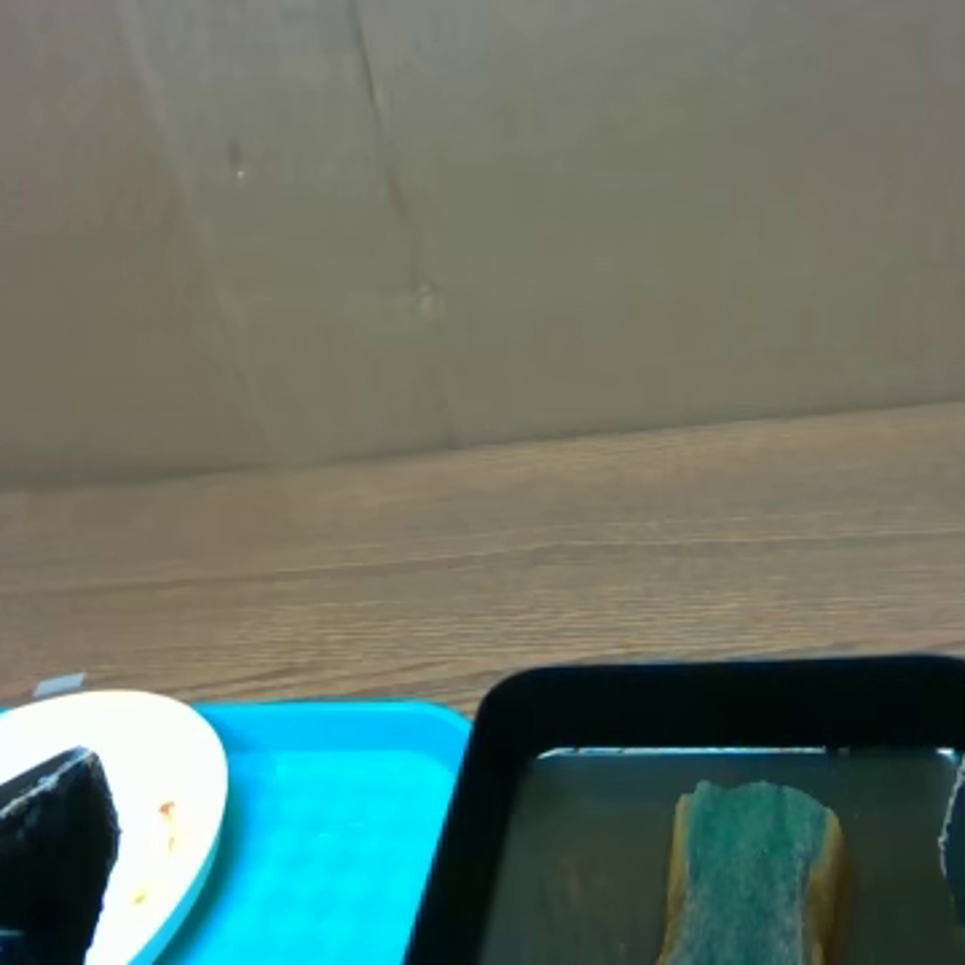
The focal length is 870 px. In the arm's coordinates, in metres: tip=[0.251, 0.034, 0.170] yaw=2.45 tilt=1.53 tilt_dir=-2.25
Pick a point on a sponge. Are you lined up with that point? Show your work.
Sponge: at (757, 843)
Going straight down, the gripper lands: below the image
Offset right in the image ≈ 0.045 m
Offset up in the image ≈ 0.118 m
Image right, in the arm's axes = (cos(yaw), sin(yaw)) = (cos(2.45), sin(2.45)) = (-0.770, 0.638)
Image up, in the arm's axes = (-sin(yaw), cos(yaw)) = (-0.638, -0.770)
Move = offset right × image right + offset up × image up = 0.045 × (-0.770, 0.638) + 0.118 × (-0.638, -0.770) = (-0.110, -0.062) m
Target = tip + move = (0.251, 0.034) + (-0.110, -0.062) = (0.141, -0.028) m
Length of the move = √((-0.110)² + (-0.062)²) = 0.126 m
Lined up (within 0.02 m)? 0.126 ≥ 0.02, so no
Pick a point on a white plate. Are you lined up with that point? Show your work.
White plate: at (154, 746)
Going straight down, the gripper lands: below the image
Offset right in the image ≈ -0.191 m
Offset up in the image ≈ 0.209 m
Image right, in the arm's axes = (cos(yaw), sin(yaw)) = (cos(2.45), sin(2.45)) = (-0.770, 0.638)
Image up, in the arm's axes = (-sin(yaw), cos(yaw)) = (-0.638, -0.770)
Move = offset right × image right + offset up × image up = -0.191 × (-0.770, 0.638) + 0.209 × (-0.638, -0.770) = (0.014, -0.283) m
Target = tip + move = (0.251, 0.034) + (0.014, -0.283) = (0.265, -0.249) m
Length of the move = √(0.014² + (-0.283)²) = 0.283 m
Lined up (within 0.02 m)? 0.283 ≥ 0.02, so no
